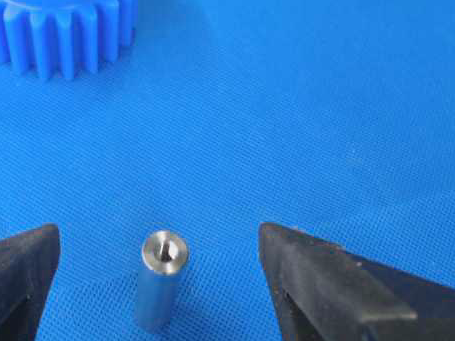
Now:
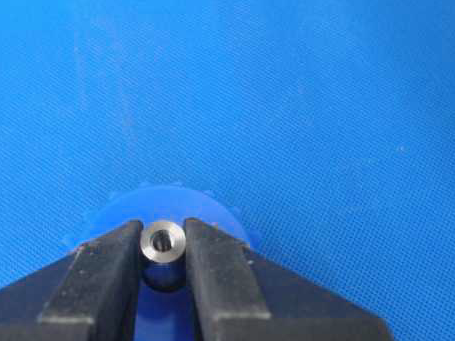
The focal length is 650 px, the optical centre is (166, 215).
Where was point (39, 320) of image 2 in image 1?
on the gripper
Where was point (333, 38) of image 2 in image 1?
out of view
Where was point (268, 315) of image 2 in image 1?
on the gripper
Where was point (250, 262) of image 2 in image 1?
on the gripper
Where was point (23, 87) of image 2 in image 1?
out of view
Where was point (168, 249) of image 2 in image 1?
moved
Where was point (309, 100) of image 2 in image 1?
out of view
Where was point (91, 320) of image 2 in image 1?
on the gripper
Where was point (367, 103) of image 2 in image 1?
out of view
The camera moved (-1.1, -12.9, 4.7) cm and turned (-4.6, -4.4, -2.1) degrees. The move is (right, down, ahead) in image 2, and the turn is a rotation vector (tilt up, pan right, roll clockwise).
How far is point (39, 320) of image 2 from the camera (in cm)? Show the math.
Same point in image 1: it moves with the camera, so can't triangulate
Depth by eye ≈ 9.1 cm
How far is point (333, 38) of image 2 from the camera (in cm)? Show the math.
Same point in image 1: out of view, so can't triangulate
Depth by eye ≈ 25.2 cm
